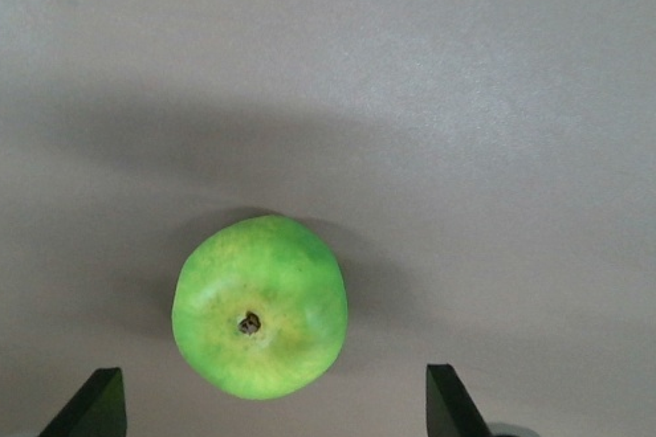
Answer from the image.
Could you tell me whether the apple would fit into a gap 0.03 metres wide?
=> no
Find the distance between the apple and the camera. Answer in m. Digits only.
=> 0.197
